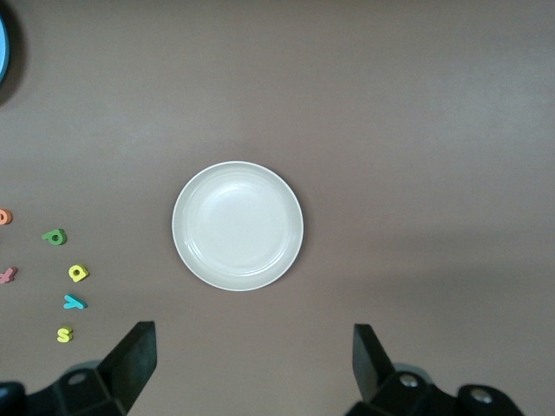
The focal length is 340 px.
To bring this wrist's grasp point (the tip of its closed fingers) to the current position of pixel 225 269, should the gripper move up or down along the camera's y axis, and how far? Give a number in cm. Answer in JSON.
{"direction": "down", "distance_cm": 3.5}

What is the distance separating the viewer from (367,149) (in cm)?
50.8

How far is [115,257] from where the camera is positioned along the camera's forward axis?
0.545 metres

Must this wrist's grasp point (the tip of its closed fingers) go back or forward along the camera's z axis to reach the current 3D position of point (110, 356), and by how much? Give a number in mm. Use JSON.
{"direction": "back", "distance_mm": 45}

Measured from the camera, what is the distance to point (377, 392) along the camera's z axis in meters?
0.102

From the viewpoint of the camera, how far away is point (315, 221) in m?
0.523

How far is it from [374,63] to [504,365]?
0.519 metres

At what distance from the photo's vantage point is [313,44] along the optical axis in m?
0.493

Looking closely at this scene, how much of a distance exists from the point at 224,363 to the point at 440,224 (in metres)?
0.416

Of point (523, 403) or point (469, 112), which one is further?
point (523, 403)

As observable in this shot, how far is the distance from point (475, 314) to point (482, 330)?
3.0cm

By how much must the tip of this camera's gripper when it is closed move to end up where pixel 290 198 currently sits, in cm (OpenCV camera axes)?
(2.6, -7.7, 33.7)

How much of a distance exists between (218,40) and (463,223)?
463mm

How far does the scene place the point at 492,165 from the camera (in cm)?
50.3

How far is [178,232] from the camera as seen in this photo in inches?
20.25

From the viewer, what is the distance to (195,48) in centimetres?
50.0

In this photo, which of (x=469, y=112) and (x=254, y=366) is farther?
(x=254, y=366)

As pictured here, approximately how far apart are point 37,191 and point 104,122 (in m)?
0.159

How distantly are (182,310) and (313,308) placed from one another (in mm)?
215

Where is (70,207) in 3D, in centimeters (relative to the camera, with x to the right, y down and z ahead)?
(-33.7, -0.3, 53.7)

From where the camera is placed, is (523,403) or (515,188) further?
(523,403)

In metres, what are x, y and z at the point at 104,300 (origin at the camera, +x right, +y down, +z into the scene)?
(-0.291, 0.152, 0.554)

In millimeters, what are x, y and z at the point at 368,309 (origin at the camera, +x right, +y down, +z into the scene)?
(141, 161, 535)

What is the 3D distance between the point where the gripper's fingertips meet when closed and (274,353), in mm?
426

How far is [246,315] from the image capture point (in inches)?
21.50
